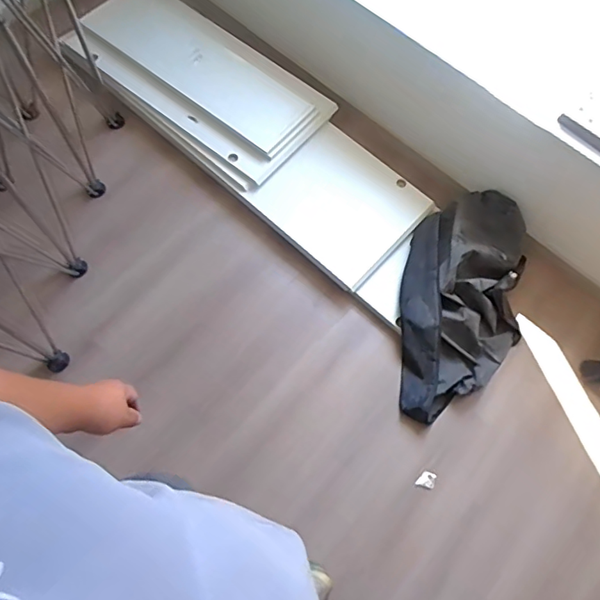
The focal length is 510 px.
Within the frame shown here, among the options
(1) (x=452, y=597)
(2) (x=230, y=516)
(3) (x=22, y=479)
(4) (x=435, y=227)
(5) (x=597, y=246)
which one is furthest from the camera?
(5) (x=597, y=246)

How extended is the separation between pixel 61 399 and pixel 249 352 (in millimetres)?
1021

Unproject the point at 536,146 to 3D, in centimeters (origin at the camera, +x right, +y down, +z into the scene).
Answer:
(114.3, -74.4, 238.2)

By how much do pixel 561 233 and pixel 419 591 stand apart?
1747 millimetres

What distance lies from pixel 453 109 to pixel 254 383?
1.756 m

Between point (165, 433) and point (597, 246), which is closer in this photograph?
point (165, 433)

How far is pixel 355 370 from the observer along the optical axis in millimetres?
1590

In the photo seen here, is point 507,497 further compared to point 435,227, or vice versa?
point 435,227

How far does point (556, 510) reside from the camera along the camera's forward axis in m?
1.532

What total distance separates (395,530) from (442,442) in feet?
0.941

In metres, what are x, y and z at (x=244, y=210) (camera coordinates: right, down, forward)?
(-0.208, -0.343, 1.910)

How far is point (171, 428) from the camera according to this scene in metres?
1.525

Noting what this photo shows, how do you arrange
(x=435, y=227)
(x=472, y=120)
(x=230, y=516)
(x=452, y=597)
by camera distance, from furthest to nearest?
(x=472, y=120) → (x=435, y=227) → (x=452, y=597) → (x=230, y=516)

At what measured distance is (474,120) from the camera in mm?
2460

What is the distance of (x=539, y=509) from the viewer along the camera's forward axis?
1536 mm

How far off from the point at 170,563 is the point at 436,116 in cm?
258.3

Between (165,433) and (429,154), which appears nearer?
(165,433)

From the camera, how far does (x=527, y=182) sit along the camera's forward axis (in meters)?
2.471

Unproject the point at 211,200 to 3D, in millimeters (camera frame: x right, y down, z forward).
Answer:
(-336, -384, 1922)

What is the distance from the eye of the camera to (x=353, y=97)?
2574 millimetres

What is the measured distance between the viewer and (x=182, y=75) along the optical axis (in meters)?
1.935

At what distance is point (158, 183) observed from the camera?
193.8cm

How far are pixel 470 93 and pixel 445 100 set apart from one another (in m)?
0.120
